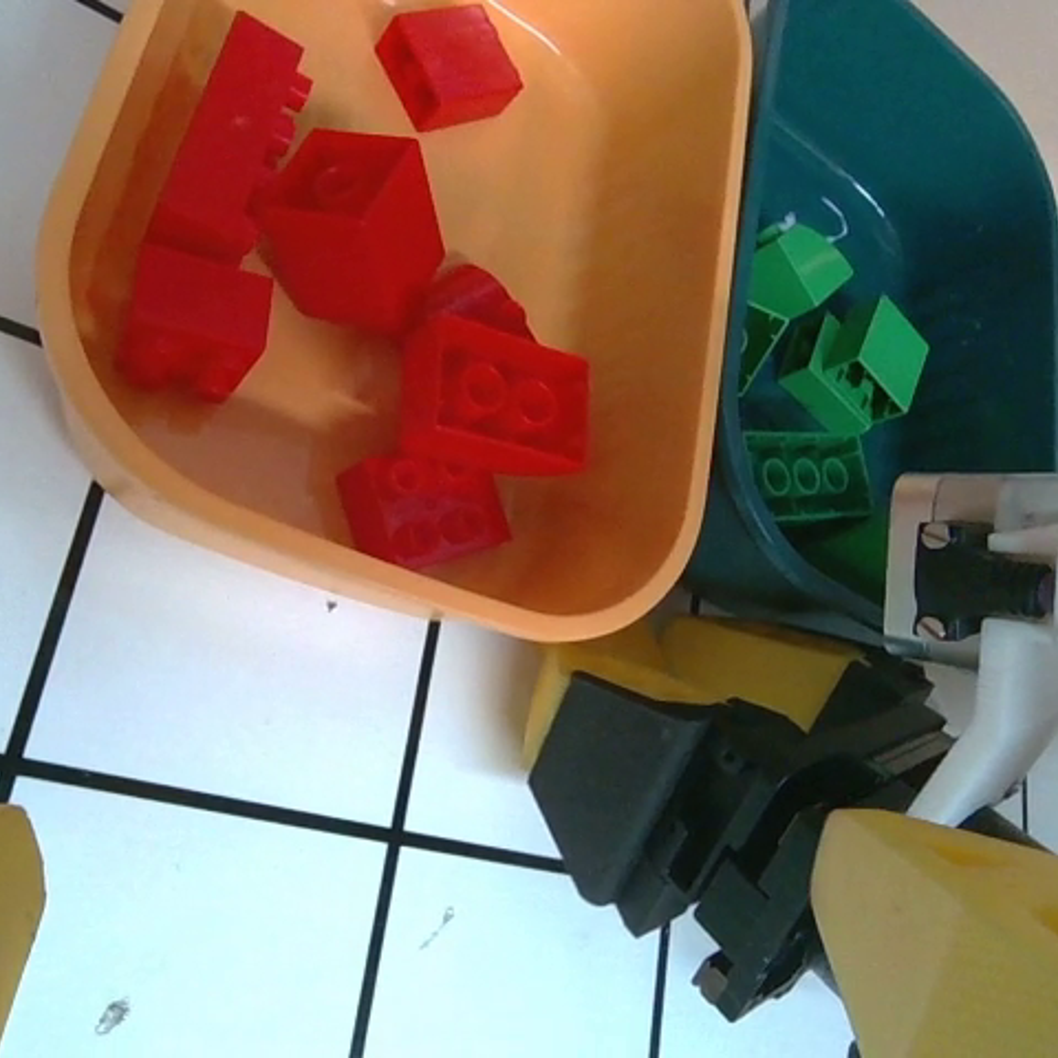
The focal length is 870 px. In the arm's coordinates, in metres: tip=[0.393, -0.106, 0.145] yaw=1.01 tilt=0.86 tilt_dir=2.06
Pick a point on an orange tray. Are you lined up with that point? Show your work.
Orange tray: at (591, 197)
Going straight down, the gripper lands at: (143, 800)
Gap right in the picture ≈ 0.134 m
Gap up in the picture ≈ 0.201 m
Picture right, in the arm's axes = (cos(yaw), sin(yaw)) = (cos(1.01), sin(1.01)) = (0.532, 0.847)
Picture up, in the arm's axes = (-sin(yaw), cos(yaw)) = (-0.847, 0.532)
Move = gap right * picture right + gap up * picture up = 0.134 * (0.532, 0.847) + 0.201 * (-0.847, 0.532) = (-0.099, 0.220) m
Target = tip + move = (0.393, -0.106) + (-0.099, 0.220) = (0.294, 0.114) m
Distance to move = sqrt((-0.099)^2 + 0.220^2) = 0.241 m
Lined up (within 0.02 m)? 0.241 >= 0.02, so no
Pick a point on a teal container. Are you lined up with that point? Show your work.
Teal container: at (887, 144)
Going straight down, the gripper lands at: (143, 800)
Gap right in the picture ≈ 0.258 m
Gap up in the picture ≈ 0.249 m
Picture right, in the arm's axes = (cos(yaw), sin(yaw)) = (cos(1.01), sin(1.01)) = (0.532, 0.847)
Picture up, in the arm's axes = (-sin(yaw), cos(yaw)) = (-0.847, 0.532)
Move = gap right * picture right + gap up * picture up = 0.258 * (0.532, 0.847) + 0.249 * (-0.847, 0.532) = (-0.074, 0.351) m
Target = tip + move = (0.393, -0.106) + (-0.074, 0.351) = (0.319, 0.245) m
Distance to move = sqrt((-0.074)^2 + 0.351^2) = 0.359 m
Lined up (within 0.02 m)? 0.359 >= 0.02, so no
